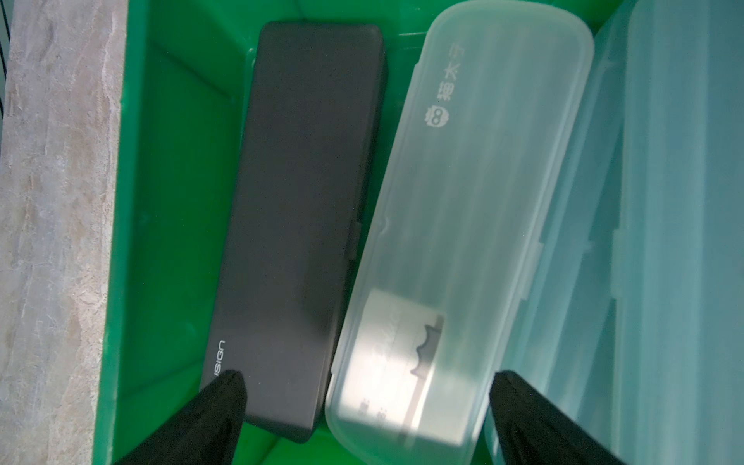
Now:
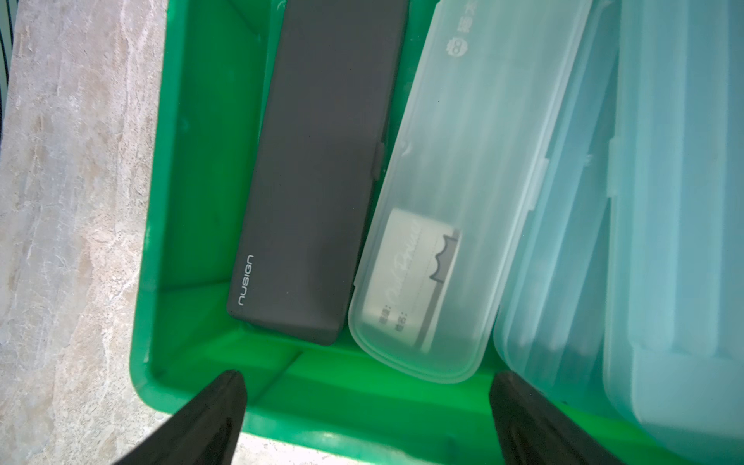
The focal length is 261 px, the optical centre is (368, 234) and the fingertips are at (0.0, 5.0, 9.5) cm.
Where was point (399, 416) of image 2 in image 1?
out of view
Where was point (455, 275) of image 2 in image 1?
[438, 369]
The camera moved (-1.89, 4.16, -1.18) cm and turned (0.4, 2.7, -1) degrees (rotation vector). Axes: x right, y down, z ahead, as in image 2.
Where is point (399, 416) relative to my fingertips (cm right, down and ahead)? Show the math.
In image 1: out of view, so can't triangulate
Depth ≈ 11.2 cm
Right of the camera ≈ 1.4 cm
Down from the camera ≈ 7.3 cm
Offset = (right, down, depth) − fingertips = (1.4, 7.3, 11.2) − (0.0, 5.0, 9.5) = (1.4, 2.3, 1.7) cm
Would the fingertips close on that exact spot? no
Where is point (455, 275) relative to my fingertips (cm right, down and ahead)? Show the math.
In image 1: (438, 369)
Lens distortion: small
With the camera's turn undone = (438, 369) rotated by (-0.4, -2.7, 1) degrees = (423, 371)
Parallax in y = 371 − 275 = 96 px
Pixels from centre = 371 − 234 = 137 px
Depth = (focal length × move down − pixels from centre × move ahead) / parallax = (261 × 4.16 − 137 × (-1.18)) / 96 = (1085.76 − (-161.66)) / 96 = 1247.42 / 96 = 13.0 cm
Right of the camera = (x − centre x) × depth / focal length = (455 − 368) × 13.0 / 261 = 4.3 cm
Down from the camera = (y − centre y) × depth / focal length = (275 − 234) × 13.0 / 261 = 2.0 cm
Offset = (right, down, depth) − fingertips = (4.3, 2.0, 13.0) − (0.0, 5.0, 9.5) = (4.3, -3.0, 3.5) cm
Would the fingertips close on that exact spot? no
